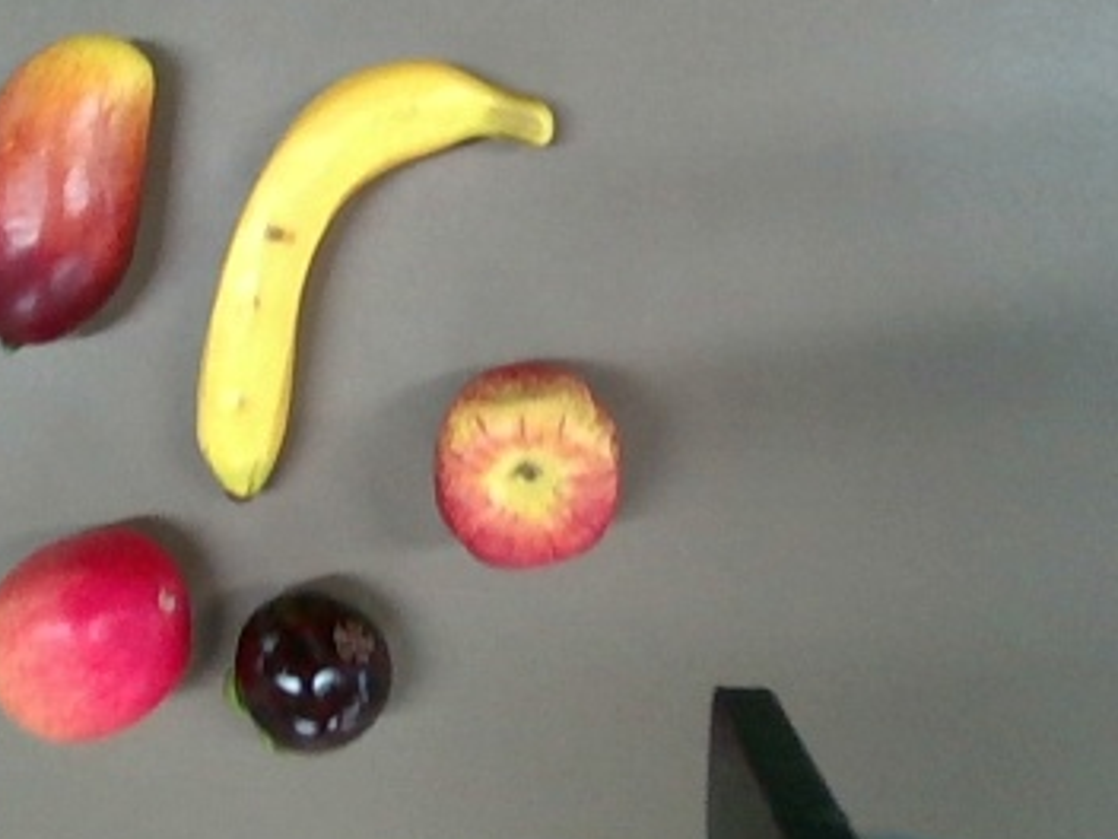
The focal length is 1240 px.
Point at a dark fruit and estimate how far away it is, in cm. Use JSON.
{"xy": [309, 675], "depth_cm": 45.1}
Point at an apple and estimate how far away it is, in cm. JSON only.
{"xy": [528, 443], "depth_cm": 42.8}
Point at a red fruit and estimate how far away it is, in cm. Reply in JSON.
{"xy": [84, 643], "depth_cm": 44.1}
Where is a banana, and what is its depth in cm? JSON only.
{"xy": [382, 119], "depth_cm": 45.5}
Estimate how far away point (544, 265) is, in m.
0.487
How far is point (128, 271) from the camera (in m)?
0.499
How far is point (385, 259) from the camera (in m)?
0.492
